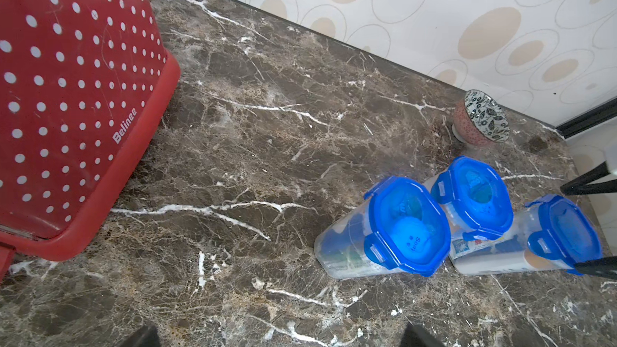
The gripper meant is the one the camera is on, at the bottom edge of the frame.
Which side would I find the toiletry kits at column 344, row 247 on relative to my fingers, left or right? Answer in a sentence.
That's right.
how far do I still have to push forward to be even with the toiletry kits at column 344, row 247
I need it in metres. Answer in a sentence.
It's 0.159 m.
